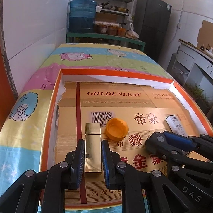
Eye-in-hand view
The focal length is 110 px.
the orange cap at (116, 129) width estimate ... 31 mm.
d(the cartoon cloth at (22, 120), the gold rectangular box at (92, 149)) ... 125 mm.
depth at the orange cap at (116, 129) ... 150 mm.
